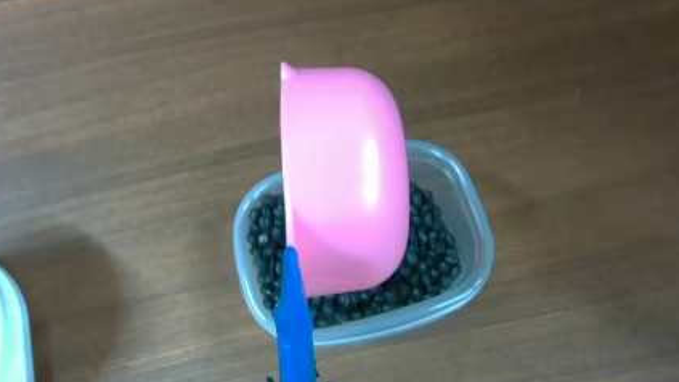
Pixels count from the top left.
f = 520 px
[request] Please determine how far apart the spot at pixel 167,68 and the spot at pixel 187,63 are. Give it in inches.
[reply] roughly 0.7 inches
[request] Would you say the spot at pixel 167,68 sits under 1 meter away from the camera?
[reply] yes
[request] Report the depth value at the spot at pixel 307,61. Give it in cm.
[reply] roughly 47.1 centimeters
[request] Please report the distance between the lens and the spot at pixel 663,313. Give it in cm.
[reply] roughly 38.7 centimeters
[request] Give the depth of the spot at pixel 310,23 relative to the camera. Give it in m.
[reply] roughly 0.486 meters
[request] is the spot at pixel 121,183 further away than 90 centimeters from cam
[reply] no
